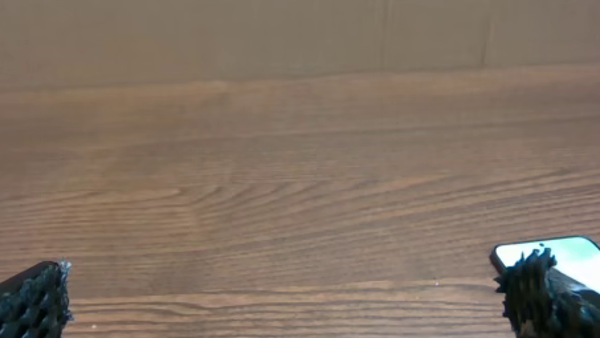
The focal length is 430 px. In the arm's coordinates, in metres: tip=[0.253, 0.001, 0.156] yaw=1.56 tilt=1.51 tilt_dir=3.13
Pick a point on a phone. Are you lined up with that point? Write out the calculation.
Phone: at (584, 263)
Where the gripper would land if it went straight down: below the image
Offset right in the image ~ 0.209 m
Offset up in the image ~ 0.144 m
Image right, in the arm's axes = (cos(yaw), sin(yaw)) = (cos(1.56), sin(1.56)) = (0.011, 1.000)
Image up, in the arm's axes = (-sin(yaw), cos(yaw)) = (-1.000, 0.011)
Move = offset right * image right + offset up * image up = 0.209 * (0.011, 1.000) + 0.144 * (-1.000, 0.011) = (-0.142, 0.211) m
Goal = tip + move = (0.253, 0.001) + (-0.142, 0.211) = (0.111, 0.212) m
Length of the move = sqrt((-0.142)**2 + 0.211**2) = 0.254 m
Lined up (within 0.02 m)? 0.254 >= 0.02, so no
